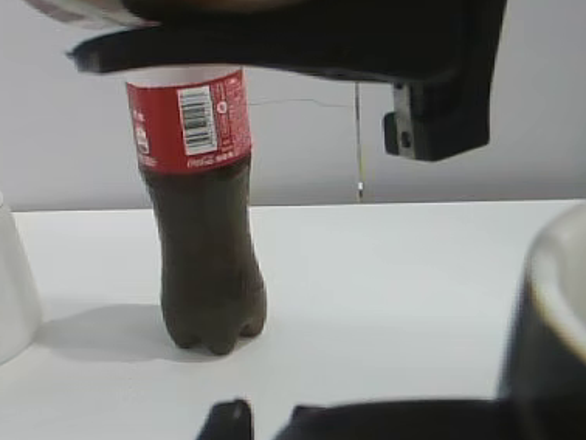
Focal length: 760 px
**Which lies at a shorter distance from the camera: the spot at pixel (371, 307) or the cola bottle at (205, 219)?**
the cola bottle at (205, 219)

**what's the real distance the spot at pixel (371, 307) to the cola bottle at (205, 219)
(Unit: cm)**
12.9 centimeters

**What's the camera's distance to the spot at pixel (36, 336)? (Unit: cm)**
46.0 centimeters

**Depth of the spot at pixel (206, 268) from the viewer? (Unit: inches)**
16.2 inches

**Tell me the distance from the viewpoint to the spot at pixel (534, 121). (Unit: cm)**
61.4 centimeters

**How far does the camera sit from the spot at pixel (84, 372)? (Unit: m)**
0.422 meters

